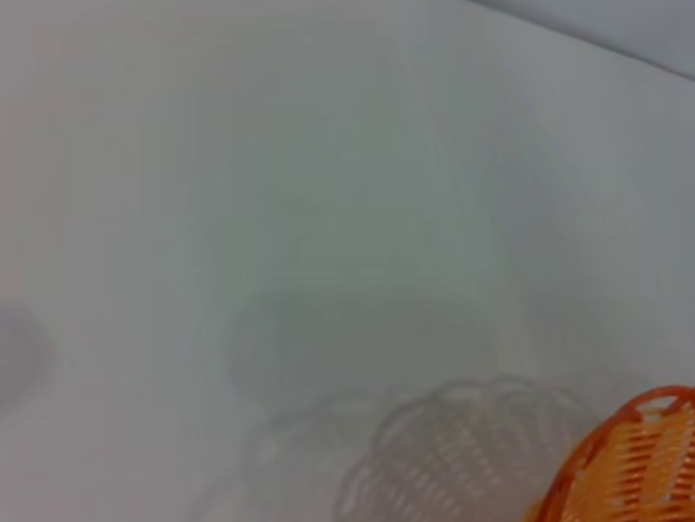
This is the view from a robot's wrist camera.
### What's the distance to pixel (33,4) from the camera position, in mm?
289 mm

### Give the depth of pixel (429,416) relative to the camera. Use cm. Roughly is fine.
30 cm

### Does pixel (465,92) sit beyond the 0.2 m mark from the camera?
yes

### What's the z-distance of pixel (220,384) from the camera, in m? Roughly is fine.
0.26 m

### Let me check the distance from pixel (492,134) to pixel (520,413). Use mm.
145 mm

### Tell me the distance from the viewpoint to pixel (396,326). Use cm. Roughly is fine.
30 cm

